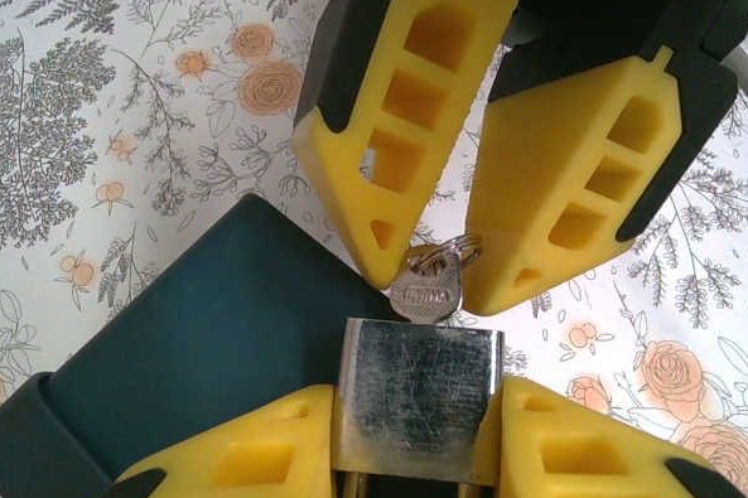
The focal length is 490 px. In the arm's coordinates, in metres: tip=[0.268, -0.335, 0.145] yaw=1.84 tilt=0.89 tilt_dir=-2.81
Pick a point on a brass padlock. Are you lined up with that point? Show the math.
Brass padlock: at (418, 392)
Going straight down, the gripper lands at: (413, 409)
Offset right in the image ≈ 0.001 m
Offset up in the image ≈ 0.002 m
Image right, in the arm's axes = (cos(yaw), sin(yaw)) = (cos(1.84), sin(1.84)) = (-0.266, 0.964)
Image up, in the arm's axes = (-sin(yaw), cos(yaw)) = (-0.964, -0.266)
Move = offset right · image right + offset up · image up = 0.001 · (-0.266, 0.964) + 0.002 · (-0.964, -0.266) = (-0.002, 0.000) m
Goal = tip + move = (0.268, -0.335) + (-0.002, 0.000) = (0.266, -0.335) m
Distance to move = √((-0.002)² + 0.000²) = 0.002 m
Lined up (within 0.02 m)? 0.002 < 0.02, so yes
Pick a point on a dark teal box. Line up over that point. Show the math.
Dark teal box: at (211, 343)
Going straight down, the gripper lands at: (413, 409)
Offset right in the image ≈ -0.043 m
Offset up in the image ≈ 0.014 m
Image right, in the arm's axes = (cos(yaw), sin(yaw)) = (cos(1.84), sin(1.84)) = (-0.266, 0.964)
Image up, in the arm's axes = (-sin(yaw), cos(yaw)) = (-0.964, -0.266)
Move = offset right · image right + offset up · image up = -0.043 · (-0.266, 0.964) + 0.014 · (-0.964, -0.266) = (-0.002, -0.045) m
Goal = tip + move = (0.268, -0.335) + (-0.002, -0.045) = (0.266, -0.380) m
Distance to move = √((-0.002)² + (-0.045)²) = 0.045 m
Lined up before moving (within 0.02 m)? 0.045 ≥ 0.02, so no
